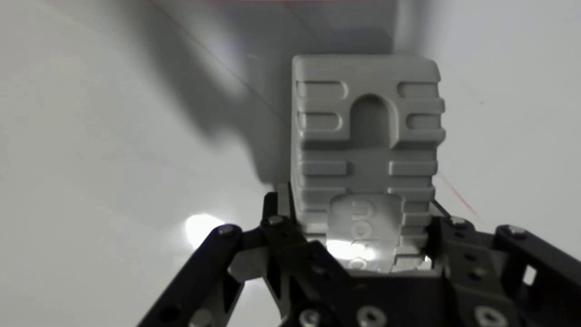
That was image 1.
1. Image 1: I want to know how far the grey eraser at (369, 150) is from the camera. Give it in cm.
12.1 cm
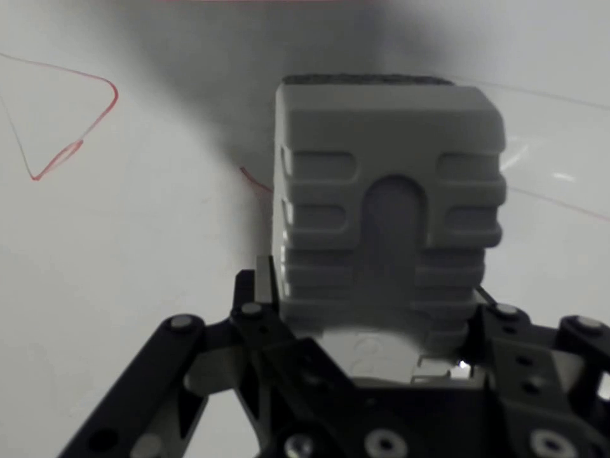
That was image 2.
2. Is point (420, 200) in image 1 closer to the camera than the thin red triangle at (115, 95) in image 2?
Yes
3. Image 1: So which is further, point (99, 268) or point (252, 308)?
Point (252, 308)
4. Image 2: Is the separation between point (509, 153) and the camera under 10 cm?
No
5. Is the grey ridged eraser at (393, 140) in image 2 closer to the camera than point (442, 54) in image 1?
Yes
